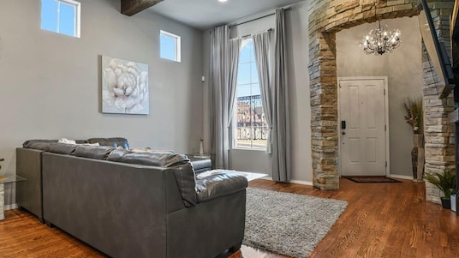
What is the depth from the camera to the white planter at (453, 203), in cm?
324.9
